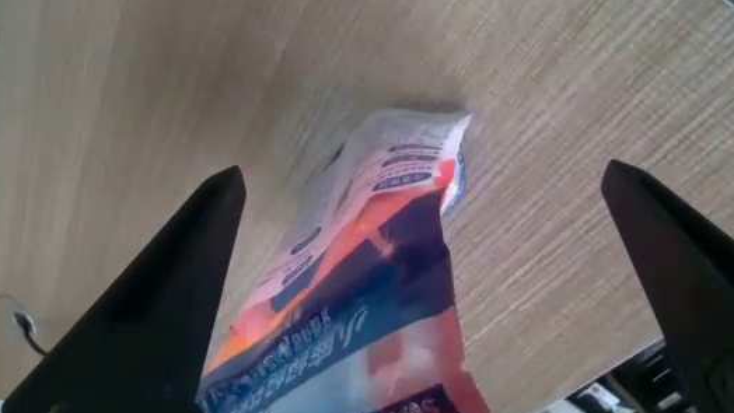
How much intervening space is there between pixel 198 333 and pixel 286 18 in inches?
7.87

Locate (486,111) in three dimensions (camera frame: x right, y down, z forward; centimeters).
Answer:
(6.0, -4.7, 22.5)

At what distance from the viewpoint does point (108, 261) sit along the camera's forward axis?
0.405m

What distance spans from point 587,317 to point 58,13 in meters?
0.391

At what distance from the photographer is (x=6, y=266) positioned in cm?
48.8

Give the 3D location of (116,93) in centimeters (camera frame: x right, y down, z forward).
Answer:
(-17.4, -7.9, 32.4)

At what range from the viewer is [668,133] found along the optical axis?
0.650 feet

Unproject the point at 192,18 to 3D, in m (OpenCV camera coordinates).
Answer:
(-0.103, -0.112, 0.274)

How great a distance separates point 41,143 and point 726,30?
0.461 metres

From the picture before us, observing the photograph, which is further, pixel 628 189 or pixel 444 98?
pixel 444 98

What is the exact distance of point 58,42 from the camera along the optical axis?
0.331m

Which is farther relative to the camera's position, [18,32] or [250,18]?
[18,32]

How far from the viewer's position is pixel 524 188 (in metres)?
0.232

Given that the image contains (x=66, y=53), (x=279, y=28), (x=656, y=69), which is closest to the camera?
(x=656, y=69)

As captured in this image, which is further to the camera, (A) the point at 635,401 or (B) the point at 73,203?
(A) the point at 635,401

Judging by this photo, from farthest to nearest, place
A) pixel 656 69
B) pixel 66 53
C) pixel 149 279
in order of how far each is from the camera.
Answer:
pixel 66 53 → pixel 656 69 → pixel 149 279

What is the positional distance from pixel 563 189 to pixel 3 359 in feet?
2.205

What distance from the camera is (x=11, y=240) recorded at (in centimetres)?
46.2

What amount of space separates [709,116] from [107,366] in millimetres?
231

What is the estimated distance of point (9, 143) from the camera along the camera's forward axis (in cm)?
40.2

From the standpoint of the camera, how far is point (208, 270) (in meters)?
0.100

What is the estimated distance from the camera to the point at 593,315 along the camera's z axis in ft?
0.798

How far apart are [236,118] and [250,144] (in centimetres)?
1.8
